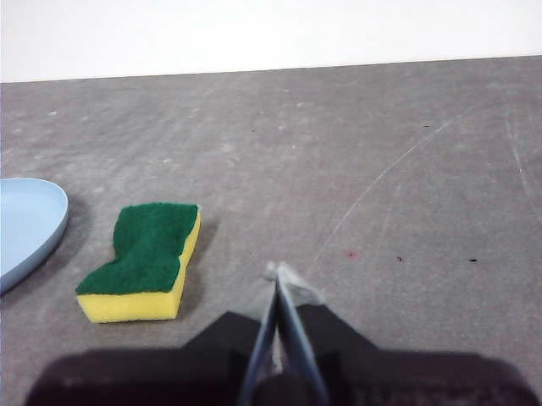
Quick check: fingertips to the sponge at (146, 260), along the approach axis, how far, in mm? 129 mm
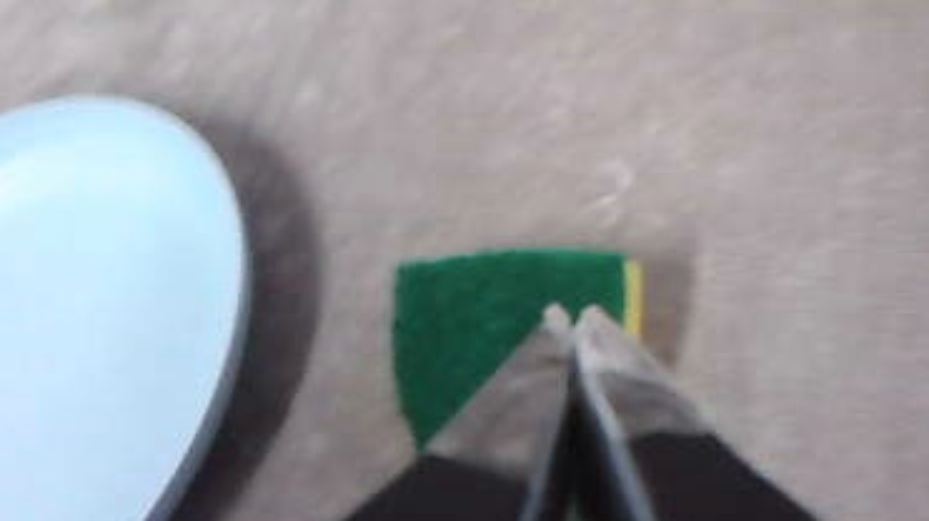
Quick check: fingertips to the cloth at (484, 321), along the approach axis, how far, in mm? 145 mm
